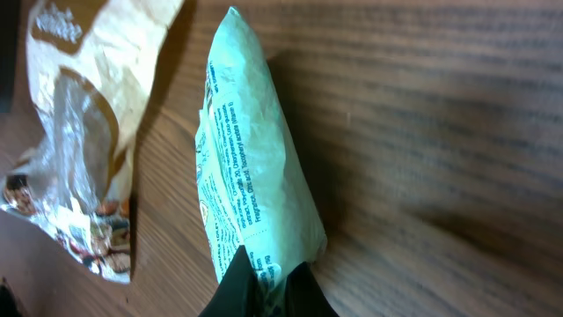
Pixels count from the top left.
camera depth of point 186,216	18.7 cm.
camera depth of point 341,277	13.0 cm.
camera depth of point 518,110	9.3 cm.
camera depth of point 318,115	13.2 cm.
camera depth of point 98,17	16.6 cm.
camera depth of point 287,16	13.8 cm.
